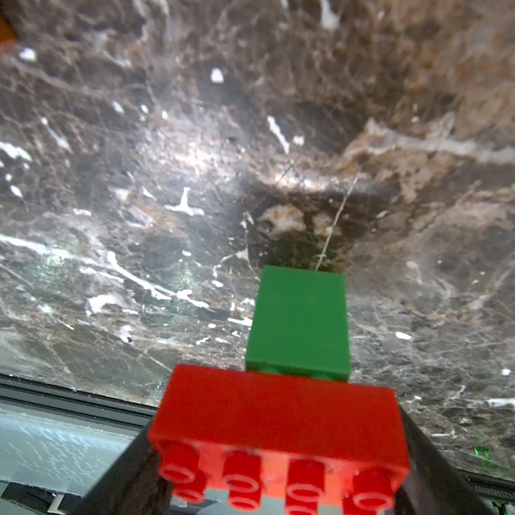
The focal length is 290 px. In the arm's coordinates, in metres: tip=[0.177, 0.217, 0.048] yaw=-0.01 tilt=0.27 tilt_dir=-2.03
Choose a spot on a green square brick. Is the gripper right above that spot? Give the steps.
Green square brick: at (298, 337)
Spot straight below the gripper: (281, 420)
Gap right in the picture: about 0.003 m
Gap up in the picture: about 0.022 m
Picture right, in the arm's axes = (cos(yaw), sin(yaw)) = (cos(-0.01), sin(-0.01)) = (1.000, -0.010)
Picture up, in the arm's axes = (-sin(yaw), cos(yaw)) = (0.010, 1.000)
Move = gap right * picture right + gap up * picture up = 0.003 * (1.000, -0.010) + 0.022 * (0.010, 1.000) = (0.003, 0.022) m
New position = tip + move = (0.177, 0.217) + (0.003, 0.022) = (0.180, 0.239) m
Distance to move = sqrt(0.003^2 + 0.022^2) = 0.022 m
Lined up (within 0.02 m)? 0.022 >= 0.02, so no
